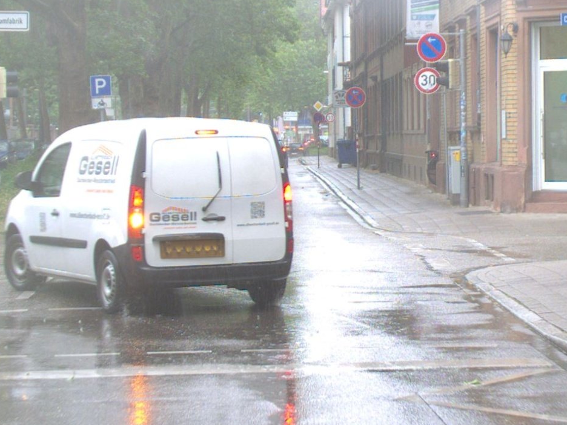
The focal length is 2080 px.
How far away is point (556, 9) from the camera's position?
36.4 metres

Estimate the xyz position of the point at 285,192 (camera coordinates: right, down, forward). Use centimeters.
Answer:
(1, -18, 1920)

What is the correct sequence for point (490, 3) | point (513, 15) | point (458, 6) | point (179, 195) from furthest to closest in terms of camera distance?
point (458, 6) > point (490, 3) > point (513, 15) > point (179, 195)

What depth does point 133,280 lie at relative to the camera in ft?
62.5

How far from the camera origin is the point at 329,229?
18843 millimetres

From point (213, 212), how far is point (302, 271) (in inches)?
40.5

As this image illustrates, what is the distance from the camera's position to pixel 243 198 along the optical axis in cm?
1899

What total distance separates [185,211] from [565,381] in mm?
6034

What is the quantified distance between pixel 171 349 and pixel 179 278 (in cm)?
65

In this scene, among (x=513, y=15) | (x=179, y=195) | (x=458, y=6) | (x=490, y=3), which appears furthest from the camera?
(x=458, y=6)

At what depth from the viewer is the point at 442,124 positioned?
57.7 m

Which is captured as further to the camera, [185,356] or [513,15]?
[513,15]

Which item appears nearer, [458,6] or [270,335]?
[270,335]

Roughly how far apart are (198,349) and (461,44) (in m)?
23.0

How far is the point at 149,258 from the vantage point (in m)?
18.7

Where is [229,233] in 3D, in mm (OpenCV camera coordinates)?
(-489, 189, 18914)

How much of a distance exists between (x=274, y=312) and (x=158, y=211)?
55.4 inches

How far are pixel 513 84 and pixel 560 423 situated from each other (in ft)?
95.2

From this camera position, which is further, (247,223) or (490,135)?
(490,135)

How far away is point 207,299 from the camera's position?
18928 mm

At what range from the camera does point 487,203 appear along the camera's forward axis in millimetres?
40970

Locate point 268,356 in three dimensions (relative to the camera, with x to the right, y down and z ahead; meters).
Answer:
(-0.13, 1.31, 19.01)

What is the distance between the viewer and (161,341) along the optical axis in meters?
18.9
